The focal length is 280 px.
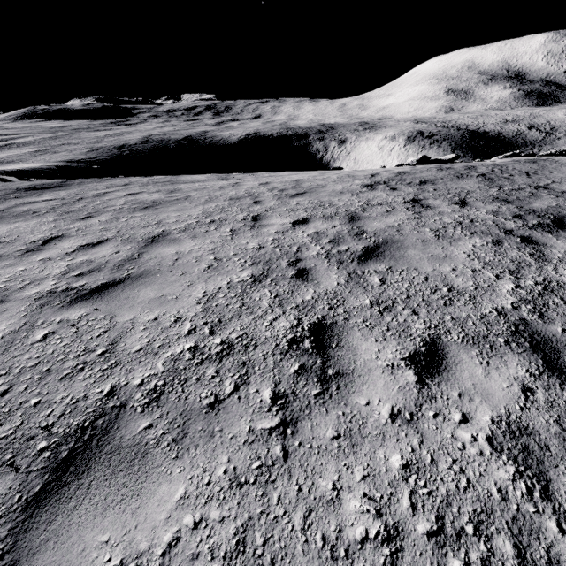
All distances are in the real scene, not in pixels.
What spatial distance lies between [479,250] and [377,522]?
445 centimetres

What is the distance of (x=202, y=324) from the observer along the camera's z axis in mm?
3234

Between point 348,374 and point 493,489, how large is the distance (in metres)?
1.16

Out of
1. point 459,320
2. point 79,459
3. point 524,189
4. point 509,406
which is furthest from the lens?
point 524,189

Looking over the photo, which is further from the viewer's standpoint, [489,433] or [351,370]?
[351,370]

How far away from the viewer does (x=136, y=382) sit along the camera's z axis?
255 cm

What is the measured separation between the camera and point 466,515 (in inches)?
65.4

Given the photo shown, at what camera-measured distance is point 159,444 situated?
2.07 meters

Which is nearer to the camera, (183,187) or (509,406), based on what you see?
(509,406)

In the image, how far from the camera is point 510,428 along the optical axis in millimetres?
2096

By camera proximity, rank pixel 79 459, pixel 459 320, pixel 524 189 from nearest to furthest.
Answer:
pixel 79 459 → pixel 459 320 → pixel 524 189

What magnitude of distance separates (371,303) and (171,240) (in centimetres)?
395

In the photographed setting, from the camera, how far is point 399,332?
9.88 feet

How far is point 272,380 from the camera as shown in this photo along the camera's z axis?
2527 mm

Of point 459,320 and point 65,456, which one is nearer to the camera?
point 65,456

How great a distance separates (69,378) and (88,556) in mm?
1535

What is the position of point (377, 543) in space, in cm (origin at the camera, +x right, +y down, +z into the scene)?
(52, 144, 157)

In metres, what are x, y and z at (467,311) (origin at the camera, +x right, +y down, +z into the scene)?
(2.14, 0.33, 3.29)

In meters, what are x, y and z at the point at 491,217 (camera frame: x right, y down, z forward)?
(4.39, -1.37, 5.96)

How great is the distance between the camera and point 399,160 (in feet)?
229

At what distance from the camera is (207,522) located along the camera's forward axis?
5.47ft

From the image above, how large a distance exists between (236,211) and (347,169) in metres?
78.7

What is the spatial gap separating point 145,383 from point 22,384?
1134 millimetres
